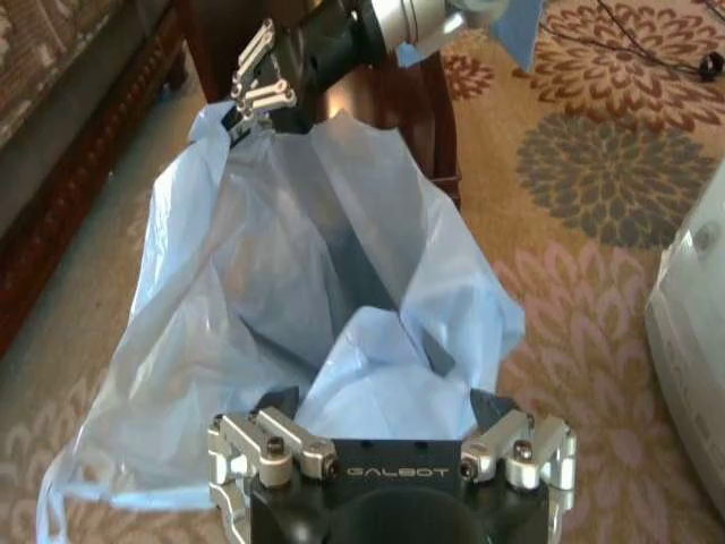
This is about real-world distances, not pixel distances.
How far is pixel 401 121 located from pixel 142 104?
0.730m

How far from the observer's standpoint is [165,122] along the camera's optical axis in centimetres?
111.2

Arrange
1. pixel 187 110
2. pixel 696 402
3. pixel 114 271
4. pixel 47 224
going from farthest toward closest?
pixel 187 110 > pixel 114 271 > pixel 47 224 > pixel 696 402

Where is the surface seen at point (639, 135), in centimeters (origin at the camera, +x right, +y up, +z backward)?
(61.3, 23.4, -82.1)

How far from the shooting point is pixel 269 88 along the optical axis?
14.51 inches

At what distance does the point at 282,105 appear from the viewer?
368 millimetres

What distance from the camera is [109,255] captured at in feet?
2.679

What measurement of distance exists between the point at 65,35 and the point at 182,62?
0.573 meters

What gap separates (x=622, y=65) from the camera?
38.83 inches

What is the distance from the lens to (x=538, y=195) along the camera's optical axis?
75.3 cm

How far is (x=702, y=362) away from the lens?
16.34 inches

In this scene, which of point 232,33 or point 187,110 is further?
point 187,110

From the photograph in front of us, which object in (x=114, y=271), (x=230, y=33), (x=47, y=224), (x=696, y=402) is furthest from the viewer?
(x=114, y=271)

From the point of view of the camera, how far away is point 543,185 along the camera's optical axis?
2.520 ft

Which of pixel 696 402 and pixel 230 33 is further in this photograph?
pixel 230 33

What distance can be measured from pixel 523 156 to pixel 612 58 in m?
0.449

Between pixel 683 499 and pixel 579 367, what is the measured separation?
0.158 meters

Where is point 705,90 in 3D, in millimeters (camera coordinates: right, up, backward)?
(818, 334, -885)

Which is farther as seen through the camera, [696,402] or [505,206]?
[505,206]

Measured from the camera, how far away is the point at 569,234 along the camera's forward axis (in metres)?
0.686

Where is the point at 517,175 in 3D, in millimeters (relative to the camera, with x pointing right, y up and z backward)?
(326, 162, -796)

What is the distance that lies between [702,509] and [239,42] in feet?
2.567

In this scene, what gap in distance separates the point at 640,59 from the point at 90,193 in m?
1.379
